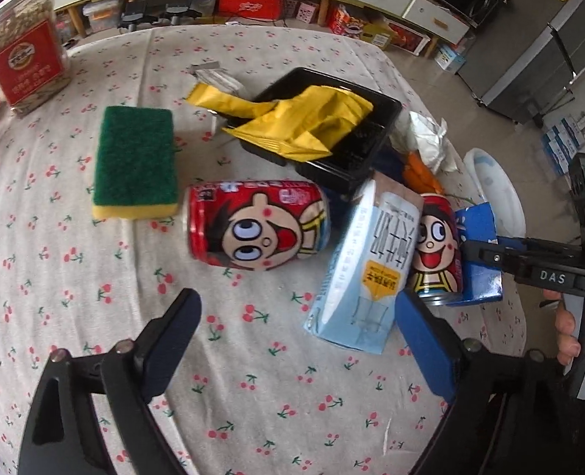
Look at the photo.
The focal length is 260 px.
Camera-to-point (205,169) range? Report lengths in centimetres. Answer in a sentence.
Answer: In this image, the depth of point (205,169) is roughly 19.9 cm.
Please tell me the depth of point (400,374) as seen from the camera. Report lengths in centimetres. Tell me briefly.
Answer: Looking through the camera, point (400,374) is about 18.1 cm away.
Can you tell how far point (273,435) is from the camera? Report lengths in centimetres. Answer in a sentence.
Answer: As far as I can tell, point (273,435) is 14.3 cm from the camera.
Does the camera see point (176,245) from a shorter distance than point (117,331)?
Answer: no
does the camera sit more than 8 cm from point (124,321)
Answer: yes
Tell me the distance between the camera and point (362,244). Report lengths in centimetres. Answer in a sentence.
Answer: As far as I can tell, point (362,244) is 15.9 cm from the camera.
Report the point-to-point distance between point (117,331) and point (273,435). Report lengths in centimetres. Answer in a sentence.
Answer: The segment joining point (117,331) and point (273,435) has a length of 12.6 cm.
